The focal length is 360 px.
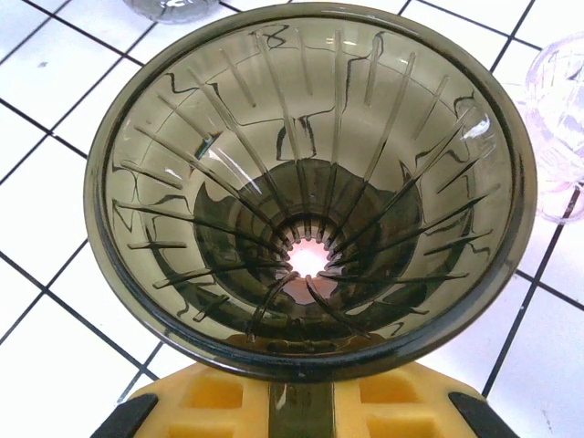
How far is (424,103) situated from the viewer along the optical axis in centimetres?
10.9

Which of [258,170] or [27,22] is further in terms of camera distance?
[27,22]

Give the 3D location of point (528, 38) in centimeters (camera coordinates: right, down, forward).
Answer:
(21.5, -16.7, 32.4)

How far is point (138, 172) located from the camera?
97mm

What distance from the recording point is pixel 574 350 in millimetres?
238

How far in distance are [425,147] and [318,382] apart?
84mm

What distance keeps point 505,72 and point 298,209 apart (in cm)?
27.2

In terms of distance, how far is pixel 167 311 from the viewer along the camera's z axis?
0.070 meters

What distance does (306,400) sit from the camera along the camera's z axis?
0.062 metres

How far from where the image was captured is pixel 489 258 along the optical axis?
7.3cm

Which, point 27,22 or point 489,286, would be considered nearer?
point 489,286

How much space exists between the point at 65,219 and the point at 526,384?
1.172ft

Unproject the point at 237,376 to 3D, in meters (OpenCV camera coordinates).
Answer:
(-0.010, 0.029, 0.069)

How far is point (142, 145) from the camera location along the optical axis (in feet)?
0.326

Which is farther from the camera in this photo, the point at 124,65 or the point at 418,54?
the point at 124,65

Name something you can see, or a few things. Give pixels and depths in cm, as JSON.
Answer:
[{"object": "dripper", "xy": [306, 174], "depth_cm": 14.7}]

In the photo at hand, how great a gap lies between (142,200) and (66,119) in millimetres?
287

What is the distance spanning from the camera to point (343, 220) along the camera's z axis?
0.157 m
